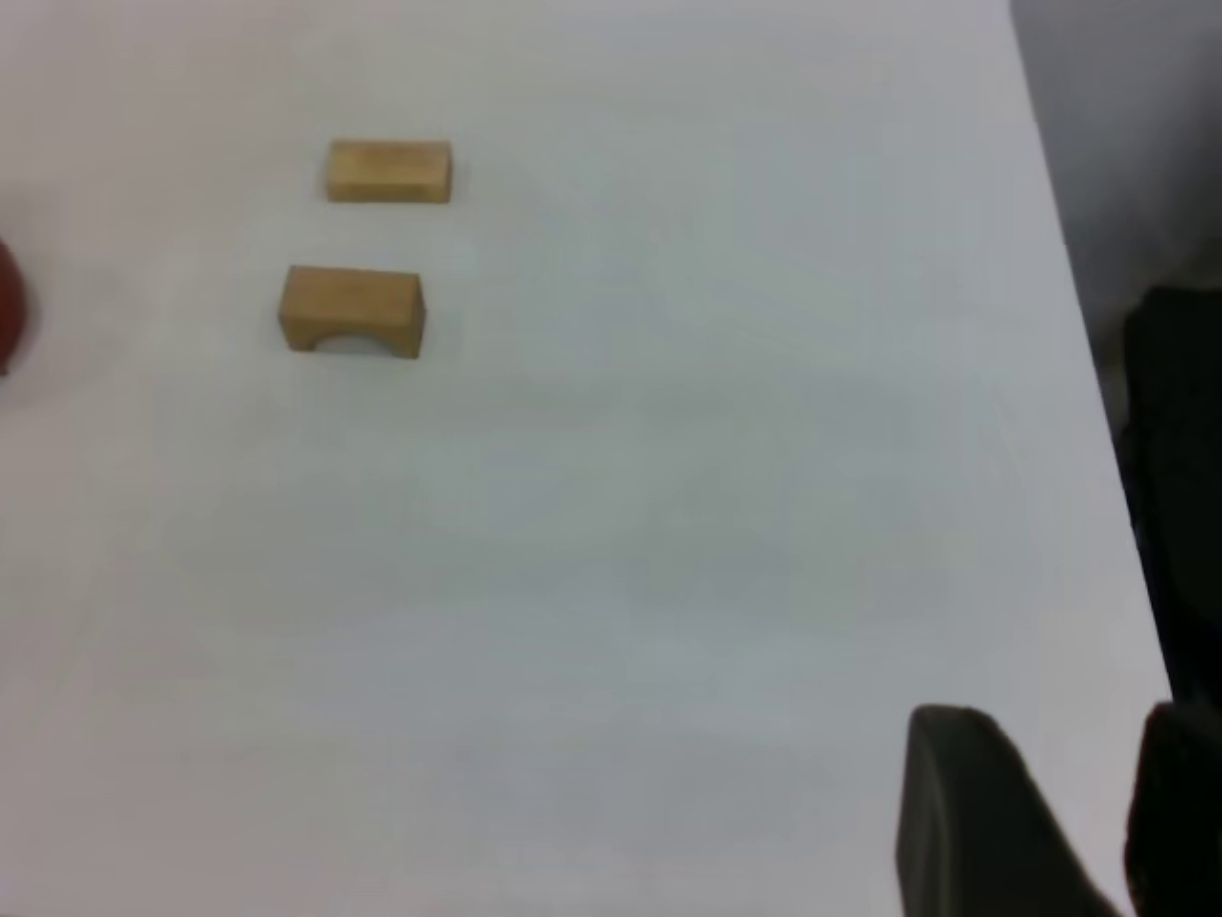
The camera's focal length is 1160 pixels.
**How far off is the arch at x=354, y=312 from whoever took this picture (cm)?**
54 centimeters

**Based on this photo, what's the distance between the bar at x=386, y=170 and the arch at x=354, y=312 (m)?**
0.11 meters

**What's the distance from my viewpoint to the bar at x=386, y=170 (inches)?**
24 inches

